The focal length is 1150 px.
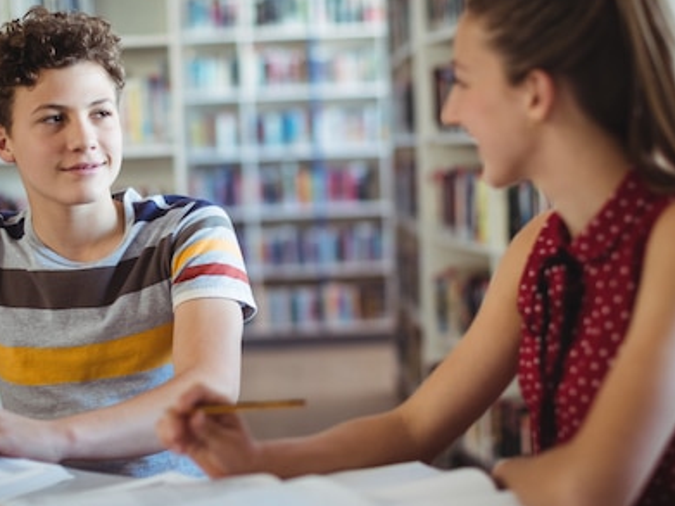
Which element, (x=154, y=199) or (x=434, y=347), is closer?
(x=154, y=199)

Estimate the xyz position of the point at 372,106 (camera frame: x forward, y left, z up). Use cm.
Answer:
(709, -21, 90)

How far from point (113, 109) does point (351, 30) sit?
5.31 meters

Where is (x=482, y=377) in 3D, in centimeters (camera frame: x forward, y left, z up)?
(133, -17, -14)

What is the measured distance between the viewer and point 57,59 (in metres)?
1.69

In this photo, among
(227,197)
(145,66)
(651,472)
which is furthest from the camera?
(227,197)

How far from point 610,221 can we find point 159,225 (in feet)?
2.52

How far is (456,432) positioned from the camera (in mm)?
1341

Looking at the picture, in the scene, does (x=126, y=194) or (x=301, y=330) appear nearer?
(x=126, y=194)

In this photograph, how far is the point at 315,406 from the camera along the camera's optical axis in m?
5.04

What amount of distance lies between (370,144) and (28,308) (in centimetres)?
544

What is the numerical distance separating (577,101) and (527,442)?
2318mm

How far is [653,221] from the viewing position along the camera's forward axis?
3.62 ft

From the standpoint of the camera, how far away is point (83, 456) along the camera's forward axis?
133 centimetres

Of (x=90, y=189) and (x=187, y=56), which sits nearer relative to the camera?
(x=90, y=189)

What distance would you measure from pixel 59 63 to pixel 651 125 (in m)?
0.93

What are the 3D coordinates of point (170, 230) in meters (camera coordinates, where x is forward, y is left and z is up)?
(1.67, 0.24, 0.03)

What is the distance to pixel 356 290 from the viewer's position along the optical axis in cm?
711

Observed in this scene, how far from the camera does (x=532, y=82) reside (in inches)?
44.3

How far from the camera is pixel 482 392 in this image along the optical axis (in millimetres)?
1333

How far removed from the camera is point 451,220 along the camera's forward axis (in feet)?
12.9

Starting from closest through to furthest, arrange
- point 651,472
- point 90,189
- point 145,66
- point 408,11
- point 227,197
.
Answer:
point 651,472
point 90,189
point 145,66
point 408,11
point 227,197

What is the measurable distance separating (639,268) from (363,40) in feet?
20.0
